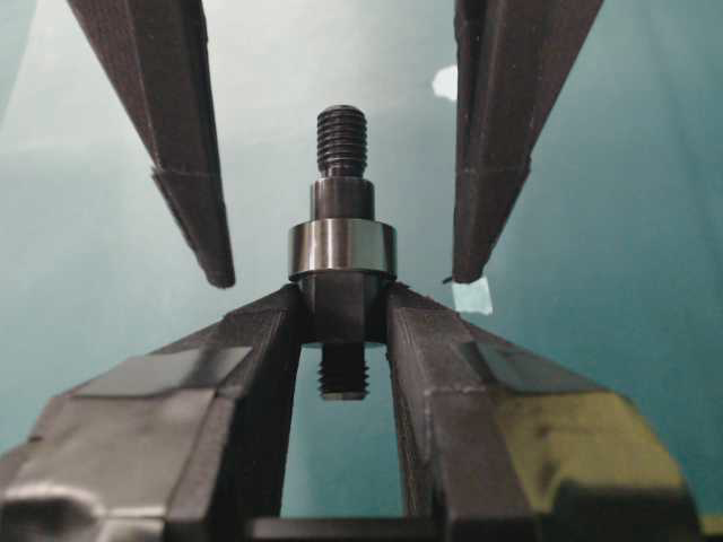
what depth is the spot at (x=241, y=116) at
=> 280 mm
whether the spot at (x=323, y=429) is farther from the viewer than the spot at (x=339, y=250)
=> Yes
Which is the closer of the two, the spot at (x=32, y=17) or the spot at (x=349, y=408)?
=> The spot at (x=349, y=408)
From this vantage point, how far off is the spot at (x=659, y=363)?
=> 217 mm
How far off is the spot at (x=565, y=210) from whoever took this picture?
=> 242 mm
